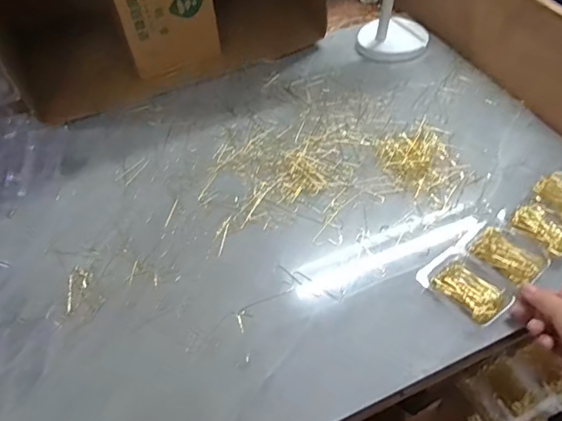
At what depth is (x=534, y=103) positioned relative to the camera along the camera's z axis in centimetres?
72.5

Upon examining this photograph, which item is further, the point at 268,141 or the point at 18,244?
the point at 268,141

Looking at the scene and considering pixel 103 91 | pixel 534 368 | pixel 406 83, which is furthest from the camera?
pixel 103 91

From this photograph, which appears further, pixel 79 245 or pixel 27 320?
pixel 79 245

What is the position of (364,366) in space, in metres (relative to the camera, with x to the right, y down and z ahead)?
(0.085, 0.158, 0.474)

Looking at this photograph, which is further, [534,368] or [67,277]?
[534,368]

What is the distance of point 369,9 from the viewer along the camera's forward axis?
3.219 ft

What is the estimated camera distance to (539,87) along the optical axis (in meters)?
0.706

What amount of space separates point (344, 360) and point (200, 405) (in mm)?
149

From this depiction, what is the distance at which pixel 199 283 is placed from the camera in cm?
53.9

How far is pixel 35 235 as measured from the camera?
586mm

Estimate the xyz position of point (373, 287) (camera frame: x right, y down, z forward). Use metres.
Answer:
(0.105, 0.087, 0.530)

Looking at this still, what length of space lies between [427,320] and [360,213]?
0.525 feet

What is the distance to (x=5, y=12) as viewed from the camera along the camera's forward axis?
81.0cm

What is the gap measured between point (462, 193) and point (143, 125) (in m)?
0.472

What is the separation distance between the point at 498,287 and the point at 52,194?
56.7 cm

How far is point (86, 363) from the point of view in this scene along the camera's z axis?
0.476 m

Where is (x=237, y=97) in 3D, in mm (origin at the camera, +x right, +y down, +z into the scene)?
(-70, -181, 753)

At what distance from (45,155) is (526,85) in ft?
2.371

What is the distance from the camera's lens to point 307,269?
545 mm

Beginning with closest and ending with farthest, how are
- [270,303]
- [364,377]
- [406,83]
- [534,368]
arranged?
[364,377]
[270,303]
[534,368]
[406,83]

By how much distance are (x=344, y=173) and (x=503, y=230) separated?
0.212 m

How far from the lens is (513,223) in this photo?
563 millimetres
